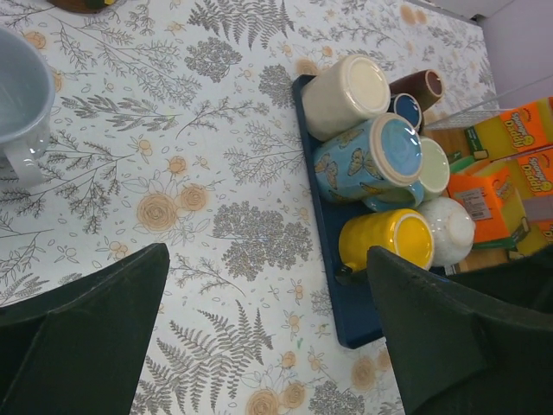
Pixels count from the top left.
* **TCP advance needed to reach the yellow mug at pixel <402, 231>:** 149mm
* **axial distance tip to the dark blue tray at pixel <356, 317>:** 93mm
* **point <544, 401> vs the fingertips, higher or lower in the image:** Lower
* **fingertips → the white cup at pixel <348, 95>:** 289mm
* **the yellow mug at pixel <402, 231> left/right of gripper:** Right
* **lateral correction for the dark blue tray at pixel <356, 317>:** Right
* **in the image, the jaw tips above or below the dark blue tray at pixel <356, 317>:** Above
